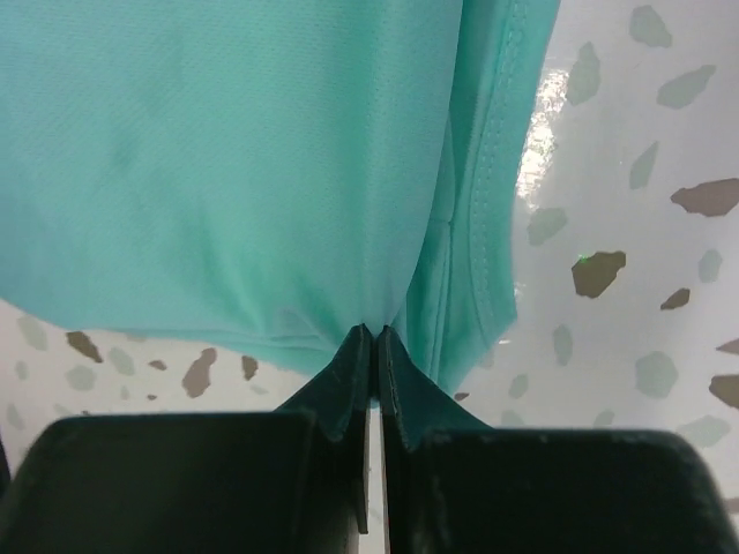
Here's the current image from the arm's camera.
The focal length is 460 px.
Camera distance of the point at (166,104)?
about 16.1 centimeters
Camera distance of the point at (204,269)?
about 17.9 centimeters
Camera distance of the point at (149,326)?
about 19.5 centimeters
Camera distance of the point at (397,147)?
about 14.0 centimeters
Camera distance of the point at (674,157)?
about 14.1 centimeters
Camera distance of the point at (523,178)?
about 15.2 centimeters
